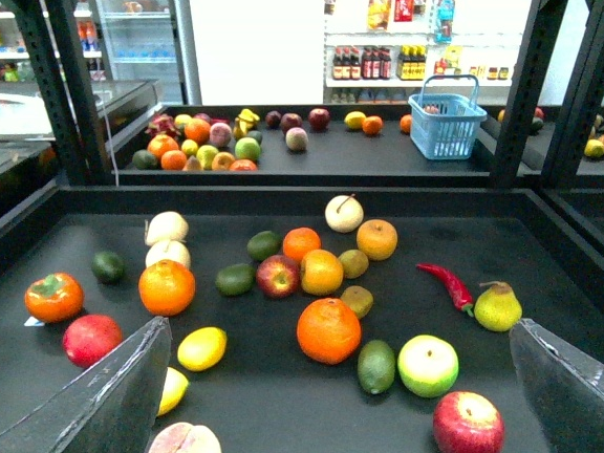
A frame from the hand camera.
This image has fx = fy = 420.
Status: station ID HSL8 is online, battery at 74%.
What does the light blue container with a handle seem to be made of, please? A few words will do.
Light blue plastic
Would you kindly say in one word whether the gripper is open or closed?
Open
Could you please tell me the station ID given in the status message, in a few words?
Station ID HSL8
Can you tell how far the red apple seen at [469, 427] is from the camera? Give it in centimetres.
47.8
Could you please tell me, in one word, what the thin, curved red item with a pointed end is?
Chilli
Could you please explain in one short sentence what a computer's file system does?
It organises how files are stored and found on a drive.
